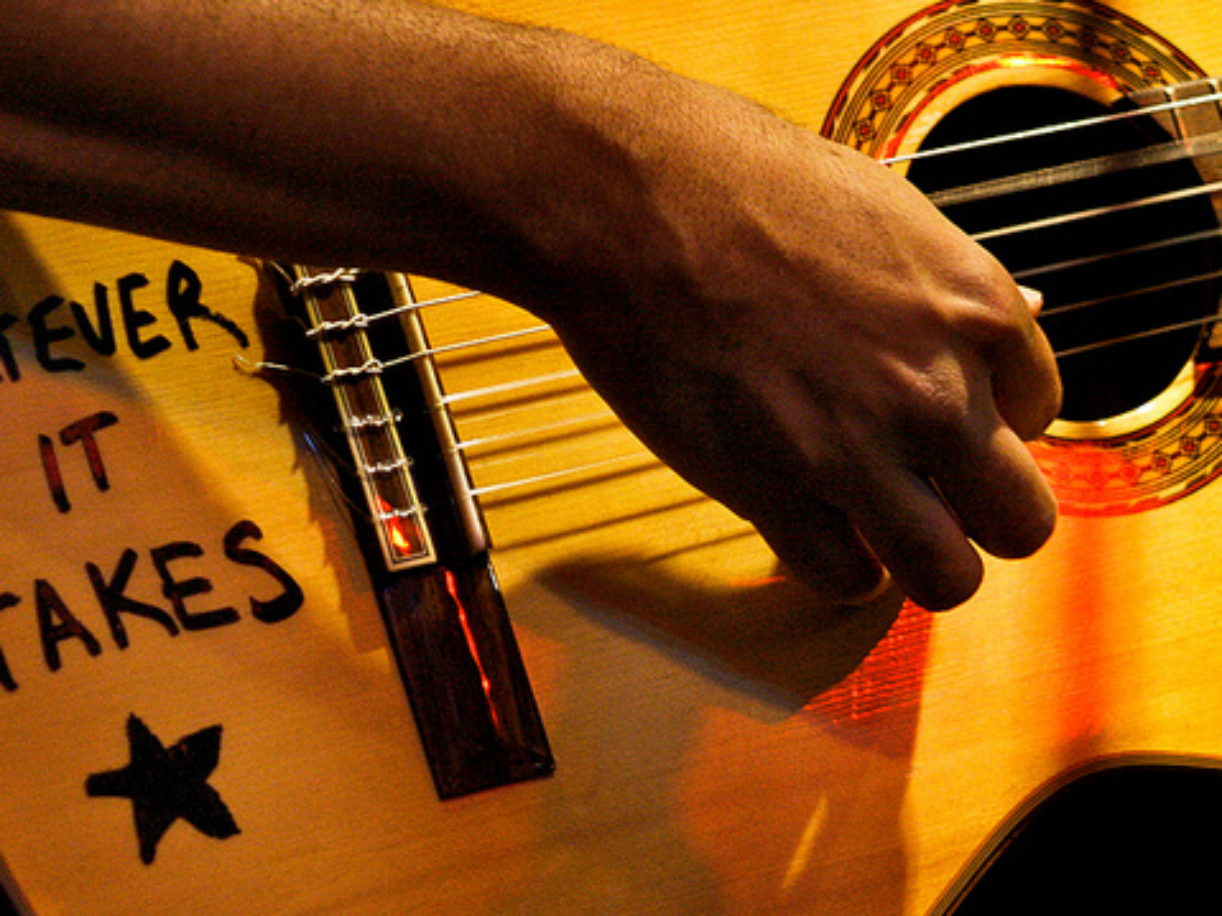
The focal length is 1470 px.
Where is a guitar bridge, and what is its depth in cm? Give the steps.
Position in the image: (419, 529)
Edges: (338, 274), (501, 784)
Apparent size = √((501 − 338)² + (784 − 274)²) = 535 px
Real size ≈ 12.3 cm
Depth = focal length × real size ÷ apparent size = 1470 × 12.3 ÷ 535 = 33.8 cm
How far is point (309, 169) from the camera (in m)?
0.298
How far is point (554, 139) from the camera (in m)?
0.300
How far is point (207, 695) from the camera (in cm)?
32.8
